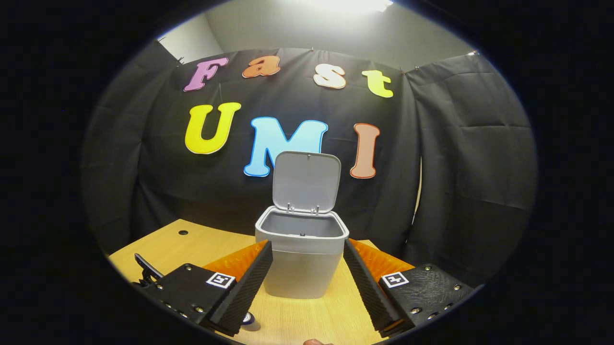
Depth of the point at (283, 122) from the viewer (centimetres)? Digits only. 62.7
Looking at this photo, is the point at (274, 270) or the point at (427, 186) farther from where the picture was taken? point at (427, 186)
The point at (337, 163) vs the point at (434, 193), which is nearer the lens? point at (337, 163)
